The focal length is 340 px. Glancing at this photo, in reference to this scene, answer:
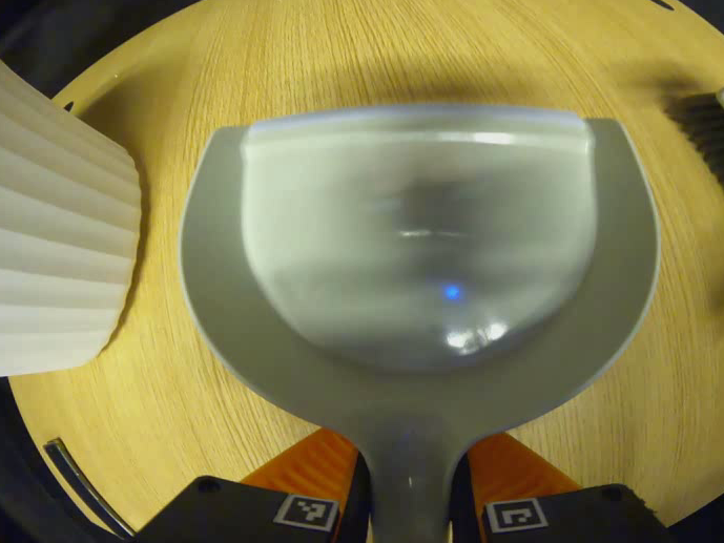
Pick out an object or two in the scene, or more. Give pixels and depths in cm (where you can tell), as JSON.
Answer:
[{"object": "ribbed white bin", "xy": [19, 233]}, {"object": "wooden desktop", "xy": [389, 34], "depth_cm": 16.0}]

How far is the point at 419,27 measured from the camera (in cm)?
15.8

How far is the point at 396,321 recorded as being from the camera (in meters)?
0.142

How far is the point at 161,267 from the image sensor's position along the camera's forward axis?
6.63 inches

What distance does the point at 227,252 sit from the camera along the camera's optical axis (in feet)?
0.487

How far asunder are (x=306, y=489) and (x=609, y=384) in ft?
0.453

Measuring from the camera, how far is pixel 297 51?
17.0 centimetres

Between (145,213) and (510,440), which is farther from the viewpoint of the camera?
(145,213)

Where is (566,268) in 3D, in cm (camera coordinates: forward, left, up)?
(12.9, -9.0, 0.2)

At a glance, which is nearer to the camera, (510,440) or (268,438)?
(510,440)

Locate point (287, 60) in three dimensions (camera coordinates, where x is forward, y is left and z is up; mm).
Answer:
(170, 53, 151)

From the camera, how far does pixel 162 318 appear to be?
16.5 cm

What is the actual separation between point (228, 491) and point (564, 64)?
0.896 feet

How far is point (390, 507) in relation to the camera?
81 millimetres

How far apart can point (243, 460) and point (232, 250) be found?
127 millimetres

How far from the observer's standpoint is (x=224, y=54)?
0.182 meters

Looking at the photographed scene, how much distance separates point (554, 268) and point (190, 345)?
0.186 m

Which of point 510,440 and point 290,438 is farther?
point 290,438
